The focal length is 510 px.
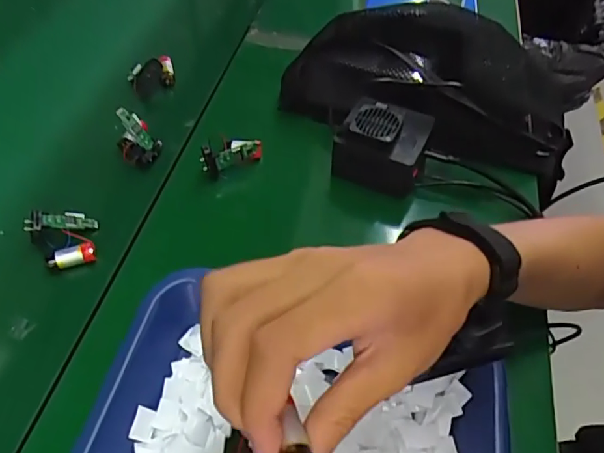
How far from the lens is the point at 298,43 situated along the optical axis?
24.73 inches

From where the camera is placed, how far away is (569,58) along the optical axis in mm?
998

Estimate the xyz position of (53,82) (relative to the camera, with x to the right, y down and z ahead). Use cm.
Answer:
(-31.3, -18.1, 63.9)

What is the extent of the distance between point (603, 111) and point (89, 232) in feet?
6.409

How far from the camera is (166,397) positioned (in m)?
0.346

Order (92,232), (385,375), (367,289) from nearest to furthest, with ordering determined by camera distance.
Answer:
(367,289) < (385,375) < (92,232)

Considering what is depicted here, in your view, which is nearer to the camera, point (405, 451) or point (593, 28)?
point (405, 451)

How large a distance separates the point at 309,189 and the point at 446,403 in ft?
0.824

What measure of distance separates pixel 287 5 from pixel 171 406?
2.363 ft

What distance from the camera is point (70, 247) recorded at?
421 millimetres

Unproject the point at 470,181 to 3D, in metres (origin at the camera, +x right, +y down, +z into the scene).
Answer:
(0.155, -0.042, 0.465)

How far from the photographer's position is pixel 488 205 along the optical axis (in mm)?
474

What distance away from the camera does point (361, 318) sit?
19.0 centimetres

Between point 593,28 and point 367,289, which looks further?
point 593,28

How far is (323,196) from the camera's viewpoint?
1.667 ft

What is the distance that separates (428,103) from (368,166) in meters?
0.081

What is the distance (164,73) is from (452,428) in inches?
17.82

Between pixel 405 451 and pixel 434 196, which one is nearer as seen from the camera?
pixel 405 451

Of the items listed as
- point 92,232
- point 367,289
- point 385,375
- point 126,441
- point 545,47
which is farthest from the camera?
point 545,47

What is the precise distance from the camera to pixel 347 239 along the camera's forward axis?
52.9cm

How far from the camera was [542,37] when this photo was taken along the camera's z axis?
102.7cm

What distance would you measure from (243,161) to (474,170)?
0.216 metres

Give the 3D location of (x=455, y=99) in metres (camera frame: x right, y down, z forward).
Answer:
(0.142, -0.117, 0.466)
